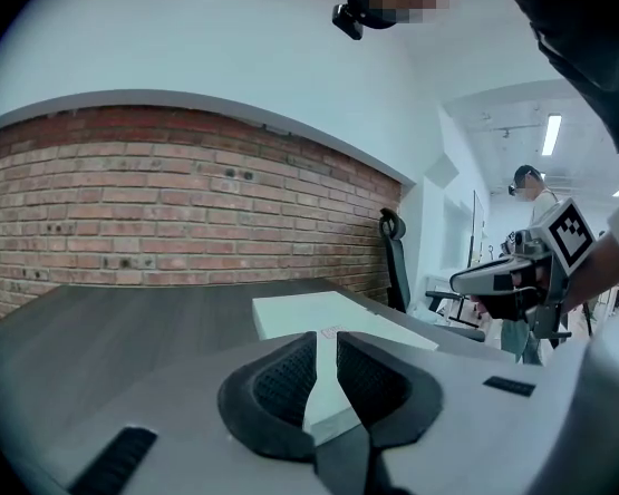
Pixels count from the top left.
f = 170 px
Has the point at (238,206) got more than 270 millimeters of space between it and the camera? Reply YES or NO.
YES
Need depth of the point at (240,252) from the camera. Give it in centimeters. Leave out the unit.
67.8
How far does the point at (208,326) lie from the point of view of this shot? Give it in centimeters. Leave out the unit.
36.2
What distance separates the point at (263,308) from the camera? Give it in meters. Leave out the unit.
0.357
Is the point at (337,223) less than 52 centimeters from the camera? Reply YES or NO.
NO
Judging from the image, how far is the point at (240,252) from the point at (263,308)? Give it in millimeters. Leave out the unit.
387
